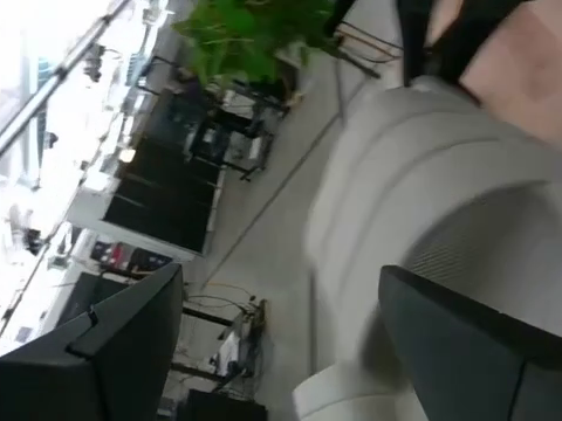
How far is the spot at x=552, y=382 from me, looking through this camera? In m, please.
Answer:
Estimated at 0.056 m.
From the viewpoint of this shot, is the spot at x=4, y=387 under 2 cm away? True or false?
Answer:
false
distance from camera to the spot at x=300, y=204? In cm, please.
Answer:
327.7 cm, roughly.
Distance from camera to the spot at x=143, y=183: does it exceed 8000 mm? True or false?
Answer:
false
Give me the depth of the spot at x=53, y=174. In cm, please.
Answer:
About 439.6 cm from the camera.
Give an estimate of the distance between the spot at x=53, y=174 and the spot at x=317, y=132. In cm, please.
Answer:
Somewhere around 325.4 cm.
